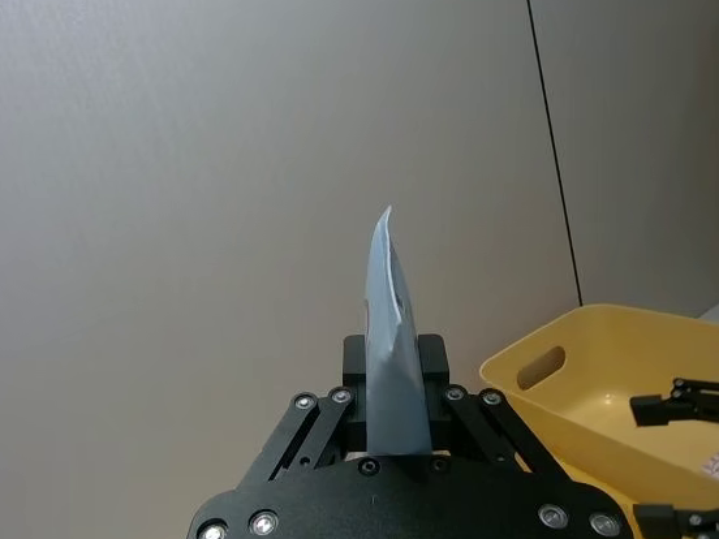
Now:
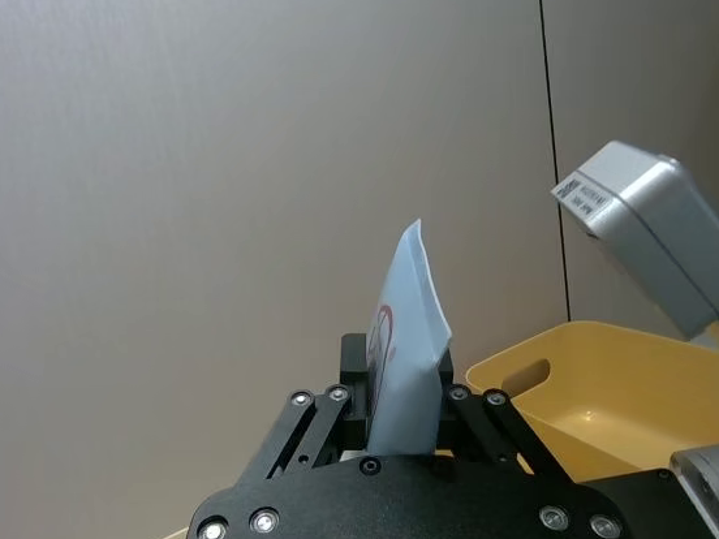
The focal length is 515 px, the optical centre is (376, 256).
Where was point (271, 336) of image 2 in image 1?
[281, 349]
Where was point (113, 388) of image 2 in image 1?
[130, 415]
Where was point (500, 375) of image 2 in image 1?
[516, 366]
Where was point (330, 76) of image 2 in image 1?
[316, 84]
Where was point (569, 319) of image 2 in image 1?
[581, 303]
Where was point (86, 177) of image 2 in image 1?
[82, 211]
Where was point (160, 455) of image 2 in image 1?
[182, 475]
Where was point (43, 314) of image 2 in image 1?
[54, 349]
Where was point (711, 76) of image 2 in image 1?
[712, 41]
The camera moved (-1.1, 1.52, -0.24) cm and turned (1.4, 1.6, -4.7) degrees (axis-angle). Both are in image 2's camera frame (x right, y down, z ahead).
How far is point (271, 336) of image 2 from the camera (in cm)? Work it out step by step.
Same point in image 1: (281, 349)
Lens distortion: small
With the camera's turn undone = (281, 349) rotated by (-1.4, -1.6, 4.7) degrees = (258, 354)
Disparity in y = 354 - 336 = 18 px
Pixels from centre = 354 - 256 = 98 px
Depth = (focal length * move down - pixels from centre * move ahead) / disparity = (515 * 1.52 - 98 * (-0.24)) / 18 = (782.8 - (-23.52)) / 18 = 806.32 / 18 = 44.8 cm
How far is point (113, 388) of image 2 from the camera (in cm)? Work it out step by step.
Same point in image 1: (130, 415)
Lens distortion: small
With the camera's turn undone = (130, 415) rotated by (-1.4, -1.6, 4.7) degrees = (97, 409)
Disparity in y = 409 - 388 = 21 px
Pixels from centre = 409 - 256 = 153 px
Depth = (focal length * move down - pixels from centre * move ahead) / disparity = (515 * 1.52 - 153 * (-0.24)) / 21 = (782.8 - (-36.72)) / 21 = 819.52 / 21 = 39.0 cm
